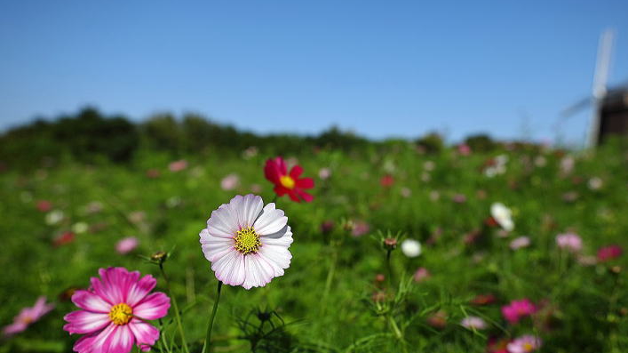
Could you estimate how far the green stem located at column 178, row 320 is from the camera (centimeters)? Reply in plain English. The distance from the camera to the green stem located at column 178, row 320 is 29.2cm.
Check whether the flower petal located at column 85, row 322 lies at a greater depth than the red cosmos flower located at column 288, row 180. no
Tell me how far it is between the magenta cosmos flower located at column 115, row 315 and the green stem located at column 178, row 320. [centimeters] Reply in plain English. From the magenta cosmos flower located at column 115, row 315 to the green stem located at column 178, row 320 it is 7.5cm.
